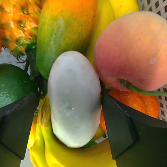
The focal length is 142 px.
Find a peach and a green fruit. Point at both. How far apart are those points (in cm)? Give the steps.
Peach: at (135, 47), depth ≈ 10.5 cm
Green fruit: at (3, 85), depth ≈ 16.5 cm
Gap in the image plane ≈ 13.1 cm
Depth gap = 16.5 - 10.5 = 6.0 cm
Straight-line distance = sqrt(gap in the image plane^2 + depth gap^2) = sqrt(13.1^2 + 6.0^2) = 14.4 cm
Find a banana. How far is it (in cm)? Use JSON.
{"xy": [73, 156], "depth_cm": 16.7}
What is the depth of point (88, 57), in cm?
16.3
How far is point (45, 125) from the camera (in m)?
0.17
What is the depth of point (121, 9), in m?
0.17
